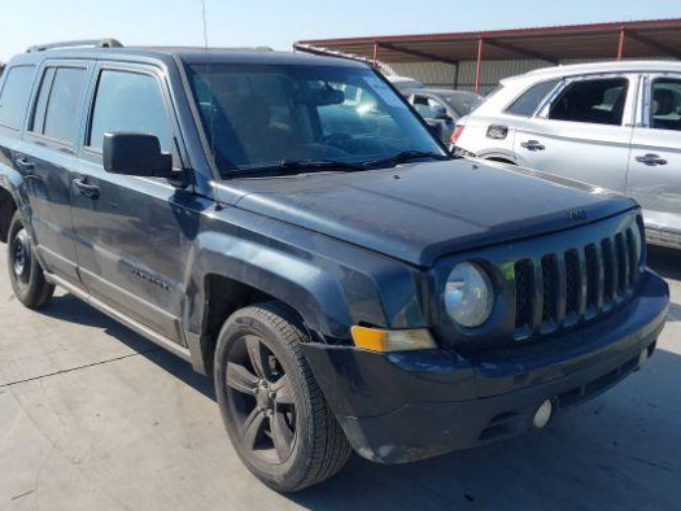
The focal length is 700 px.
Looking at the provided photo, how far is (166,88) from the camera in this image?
11.5ft

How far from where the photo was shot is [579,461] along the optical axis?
3.36 meters

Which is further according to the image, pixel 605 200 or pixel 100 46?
pixel 100 46

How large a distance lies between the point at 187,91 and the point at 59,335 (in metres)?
2.38

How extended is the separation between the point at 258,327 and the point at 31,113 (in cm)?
306

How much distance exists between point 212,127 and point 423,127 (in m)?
1.52

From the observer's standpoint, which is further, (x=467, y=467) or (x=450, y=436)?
(x=467, y=467)

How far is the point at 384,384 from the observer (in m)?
2.43

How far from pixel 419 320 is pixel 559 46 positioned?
82.5ft

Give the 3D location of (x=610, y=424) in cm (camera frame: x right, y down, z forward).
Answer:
(142, 90, 371)

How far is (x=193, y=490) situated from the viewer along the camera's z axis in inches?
121

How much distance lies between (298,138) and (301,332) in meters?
1.24

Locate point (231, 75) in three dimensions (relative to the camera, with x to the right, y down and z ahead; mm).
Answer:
(-570, -939, 3641)

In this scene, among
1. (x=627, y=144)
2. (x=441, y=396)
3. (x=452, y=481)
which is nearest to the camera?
(x=441, y=396)

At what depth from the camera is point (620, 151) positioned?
6360 millimetres

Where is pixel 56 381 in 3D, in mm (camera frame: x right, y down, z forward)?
(-1729, 770, 4161)

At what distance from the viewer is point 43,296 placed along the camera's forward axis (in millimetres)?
5316

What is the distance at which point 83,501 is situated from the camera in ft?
9.82

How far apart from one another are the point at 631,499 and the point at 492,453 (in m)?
0.64

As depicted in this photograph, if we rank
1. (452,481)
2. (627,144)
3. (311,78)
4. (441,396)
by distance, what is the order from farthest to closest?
(627,144) → (311,78) → (452,481) → (441,396)

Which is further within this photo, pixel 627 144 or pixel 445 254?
pixel 627 144

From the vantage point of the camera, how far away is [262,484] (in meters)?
3.13

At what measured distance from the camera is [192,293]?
3.28m
